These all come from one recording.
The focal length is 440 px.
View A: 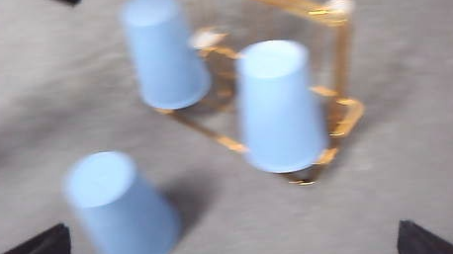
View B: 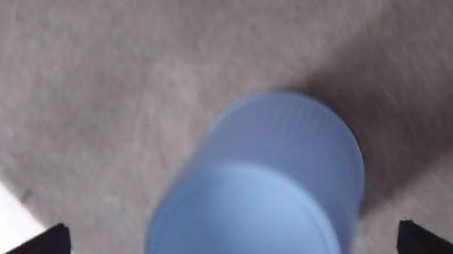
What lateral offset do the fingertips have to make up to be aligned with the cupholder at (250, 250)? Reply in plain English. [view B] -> For the cupholder at (250, 250): 0.3 cm right.
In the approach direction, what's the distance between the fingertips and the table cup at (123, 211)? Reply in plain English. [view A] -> About 22.4 cm along the axis.
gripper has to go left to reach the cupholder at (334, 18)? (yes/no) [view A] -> No
